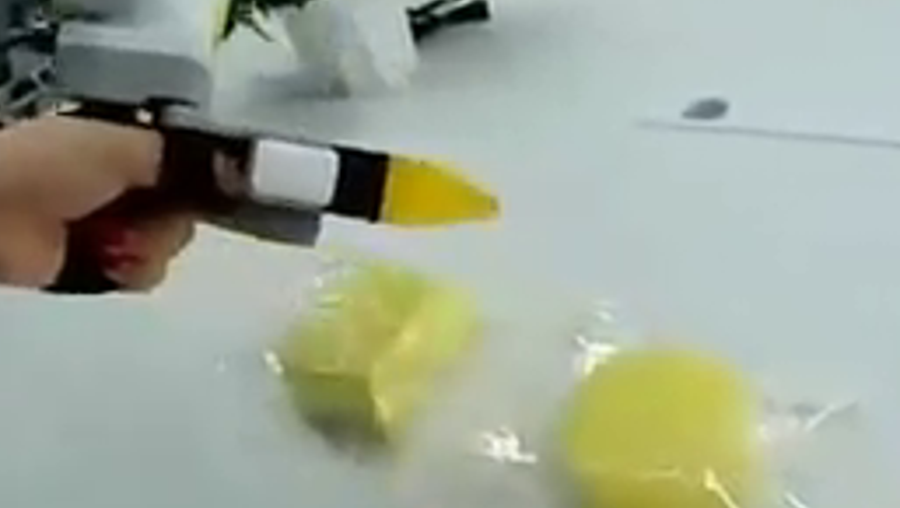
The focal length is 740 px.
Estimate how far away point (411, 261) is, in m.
0.497
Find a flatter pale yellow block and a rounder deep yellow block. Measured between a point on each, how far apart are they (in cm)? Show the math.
Flatter pale yellow block: pixel (386, 331), depth ≈ 36.1 cm
Rounder deep yellow block: pixel (667, 474), depth ≈ 24.7 cm
Offset across the image ≈ 11.9 cm
Depth offset = 36.1 - 24.7 = 11.4 cm
Total distance = √(offset across the image² + depth offset²) = √(11.9² + 11.4²) = 16.5 cm
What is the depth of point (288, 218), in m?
0.296
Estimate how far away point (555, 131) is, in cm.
60.8
